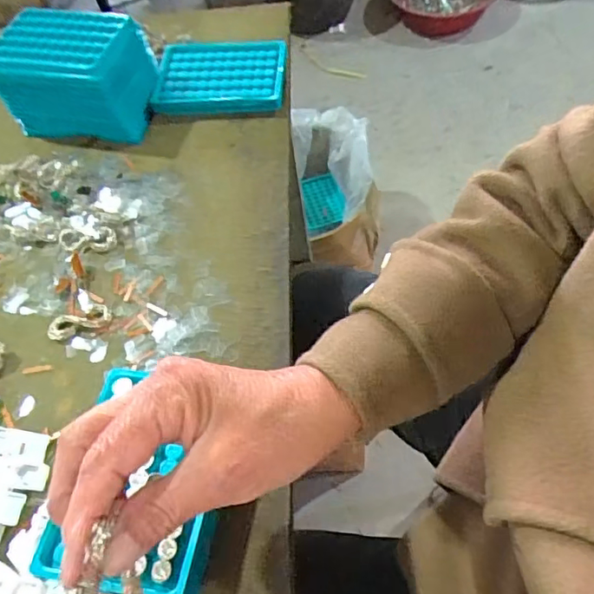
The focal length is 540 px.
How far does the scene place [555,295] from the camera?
0.277m

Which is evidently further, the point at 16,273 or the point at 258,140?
the point at 258,140

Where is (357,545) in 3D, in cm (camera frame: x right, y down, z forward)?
(6.1, 25.1, 53.9)

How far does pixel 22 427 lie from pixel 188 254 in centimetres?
18.0

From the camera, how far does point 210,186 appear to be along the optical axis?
50.1cm

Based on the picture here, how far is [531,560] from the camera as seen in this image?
0.707ft

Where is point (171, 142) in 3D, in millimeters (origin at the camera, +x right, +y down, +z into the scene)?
(-125, -154, 545)

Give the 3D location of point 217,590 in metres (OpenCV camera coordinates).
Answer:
(-0.048, 0.176, 0.323)

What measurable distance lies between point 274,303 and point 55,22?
1.157 ft

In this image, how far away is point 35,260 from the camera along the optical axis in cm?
47.8

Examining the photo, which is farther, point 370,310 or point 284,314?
point 284,314

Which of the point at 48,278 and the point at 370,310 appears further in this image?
the point at 48,278

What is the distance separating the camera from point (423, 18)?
177.3 centimetres

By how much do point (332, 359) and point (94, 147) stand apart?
1.340 feet

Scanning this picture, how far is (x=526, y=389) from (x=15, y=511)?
0.324 meters

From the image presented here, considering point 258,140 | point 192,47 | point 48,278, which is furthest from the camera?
point 192,47

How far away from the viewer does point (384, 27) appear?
181.3cm

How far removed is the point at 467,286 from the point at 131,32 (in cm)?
43.1

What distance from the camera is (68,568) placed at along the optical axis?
201mm

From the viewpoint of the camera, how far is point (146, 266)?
1.515 ft

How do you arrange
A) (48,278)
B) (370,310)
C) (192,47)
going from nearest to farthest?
(370,310), (48,278), (192,47)

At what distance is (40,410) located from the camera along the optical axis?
0.401 meters

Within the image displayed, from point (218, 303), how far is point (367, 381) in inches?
8.17
